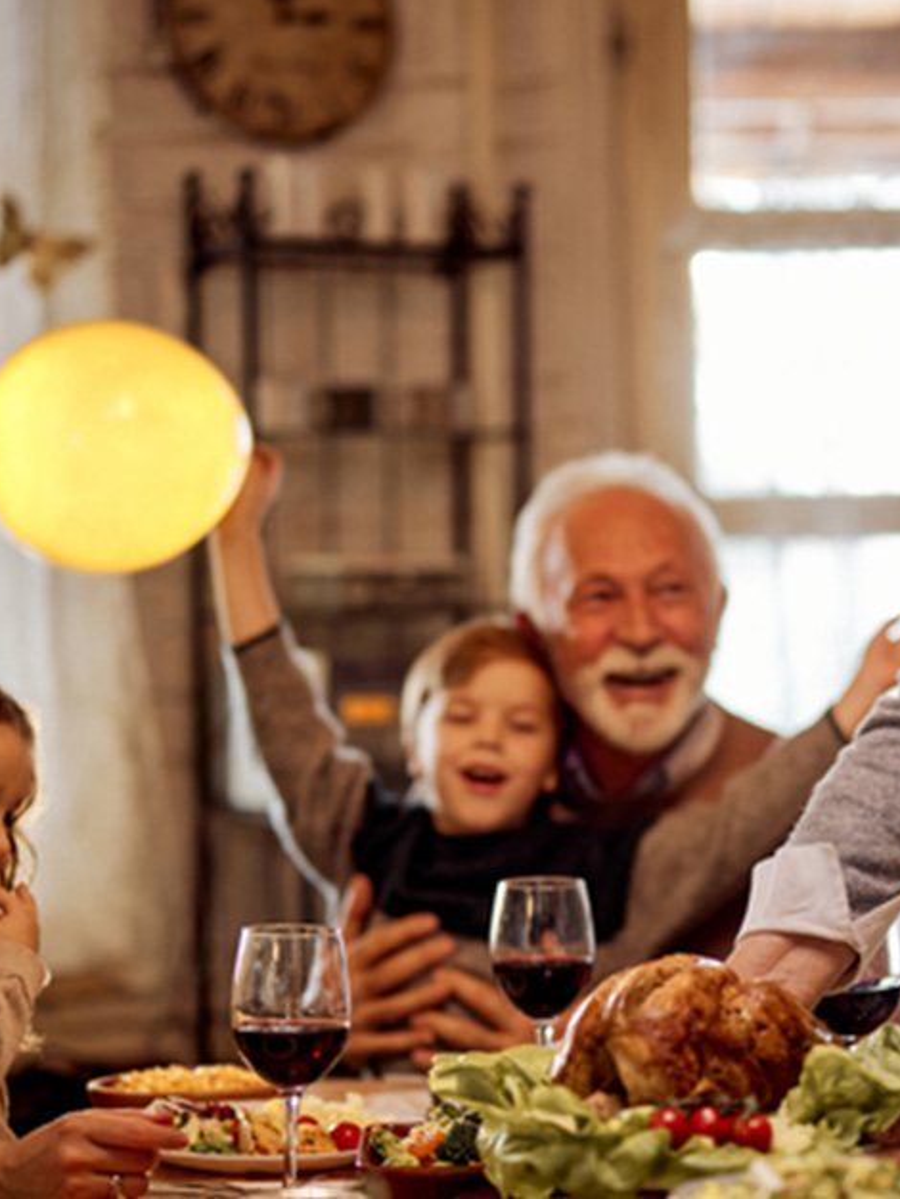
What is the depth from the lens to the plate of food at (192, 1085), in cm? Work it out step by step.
Opposite edges: (87, 1091), (264, 1079)
True span across the line of sight ≈ 16.2 cm
Apparent span = √((264 - 87)² + (1091 - 1079)²) = 177 px
Focal length ≈ 2130 px
Distance = focal length · true span / apparent span = 2130 · 16.2 / 177 = 194.9 cm
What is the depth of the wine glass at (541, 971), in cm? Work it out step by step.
Opposite edges: (541, 875), (541, 1045)
True span across the line of sight ≈ 15.0 cm
Apparent span = 1045 - 875 = 170 px
Distance = focal length · true span / apparent span = 2130 · 15.0 / 170 = 187.9 cm
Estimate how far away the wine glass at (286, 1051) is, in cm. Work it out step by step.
Opposite edges: (290, 922), (290, 1189)
True span across the line of sight ≈ 19.9 cm
Apparent span = 1189 - 922 = 267 px
Distance = focal length · true span / apparent span = 2130 · 19.9 / 267 = 158.8 cm
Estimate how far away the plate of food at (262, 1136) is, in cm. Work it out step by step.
Opposite edges: (175, 1126), (378, 1121)
True span across the line of sight ≈ 16.2 cm
Apparent span = √((378 - 175)² + (1126 - 1121)²) = 203 px
Distance = focal length · true span / apparent span = 2130 · 16.2 / 203 = 170.0 cm
